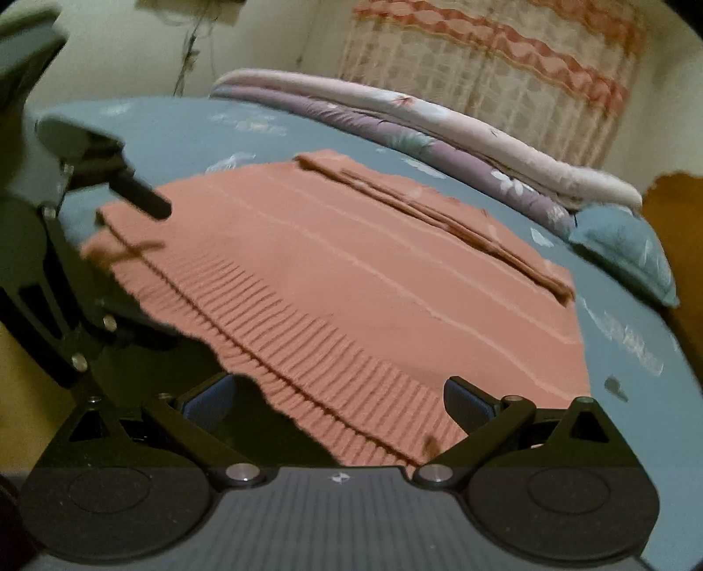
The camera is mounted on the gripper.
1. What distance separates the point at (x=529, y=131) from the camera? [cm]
About 192.5 centimetres from the camera.
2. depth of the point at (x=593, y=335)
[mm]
It's about 348 millimetres away.
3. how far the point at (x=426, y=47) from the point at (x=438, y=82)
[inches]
Approximately 13.0 inches.
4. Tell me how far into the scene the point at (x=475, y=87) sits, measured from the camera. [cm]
Its depth is about 195.5 centimetres.
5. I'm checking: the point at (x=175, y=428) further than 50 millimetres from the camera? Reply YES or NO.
YES
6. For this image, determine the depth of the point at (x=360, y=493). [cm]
5.1 centimetres from the camera.
